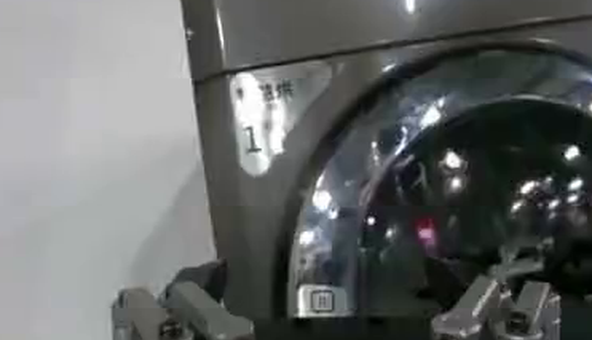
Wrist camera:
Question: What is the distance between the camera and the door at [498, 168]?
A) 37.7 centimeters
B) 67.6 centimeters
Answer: B

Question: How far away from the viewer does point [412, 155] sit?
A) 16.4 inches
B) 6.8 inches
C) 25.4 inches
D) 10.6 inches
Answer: C

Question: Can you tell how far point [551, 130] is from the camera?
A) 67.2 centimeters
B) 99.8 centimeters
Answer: A

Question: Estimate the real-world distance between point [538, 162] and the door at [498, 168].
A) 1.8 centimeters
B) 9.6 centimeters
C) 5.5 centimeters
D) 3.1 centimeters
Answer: C

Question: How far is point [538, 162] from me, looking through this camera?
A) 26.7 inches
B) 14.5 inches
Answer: A

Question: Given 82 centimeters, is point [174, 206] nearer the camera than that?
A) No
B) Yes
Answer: A

